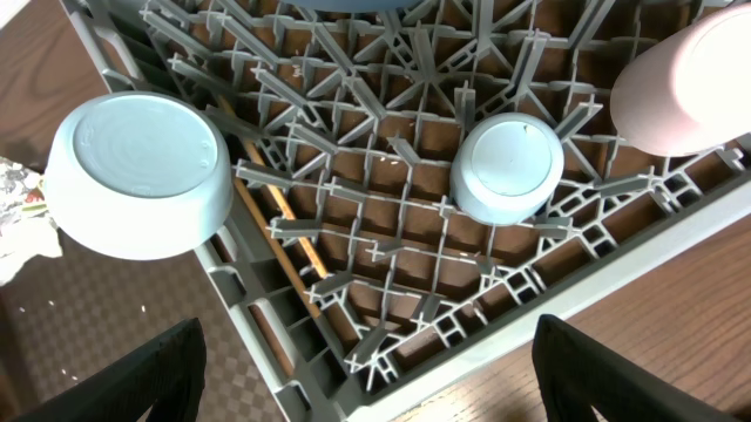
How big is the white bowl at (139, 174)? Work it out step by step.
Actual size ≈ 11.1 cm
Edges: (138, 93), (138, 259)
Size in the image = 259 − 93 = 166 px
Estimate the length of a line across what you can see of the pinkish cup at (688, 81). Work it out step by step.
Actual size ≈ 6.1 cm
Edges: (671, 37), (714, 144)
Size in the image = √((714 − 671)² + (144 − 37)²) = 115 px
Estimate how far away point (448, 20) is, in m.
0.325
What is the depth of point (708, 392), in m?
0.276
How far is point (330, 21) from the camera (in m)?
0.355
